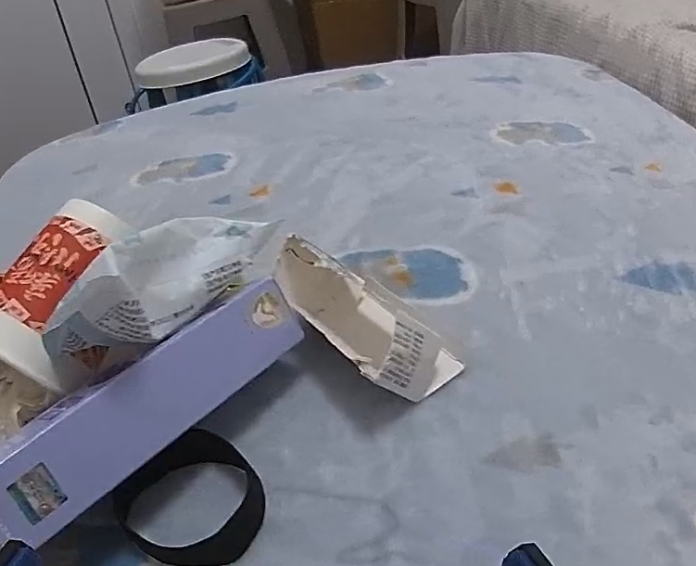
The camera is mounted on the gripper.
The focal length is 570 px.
In terms of distance to the camera, which is greater: the surface at x=613, y=524 or the surface at x=270, y=57?
Answer:
surface at x=270, y=57
Distance of the surface at x=423, y=353 relative to the surface at x=638, y=74 (centimetres)? Number only.
Answer:
53.7
How much farther from the viewer is the surface at x=520, y=293 than the surface at x=236, y=550 (centimetres)? Number only.
Answer:
10.6
how about the surface at x=399, y=232, is it farther than 20cm from the camera
Answer:
Yes
Please compare the surface at x=423, y=353 and the surface at x=638, y=74 and say which is nearer to the camera.
Answer:
surface at x=423, y=353
